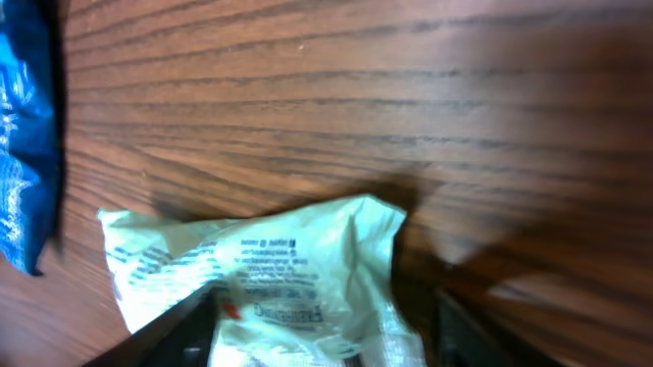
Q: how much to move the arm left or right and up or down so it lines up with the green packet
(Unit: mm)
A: left 8, up 11
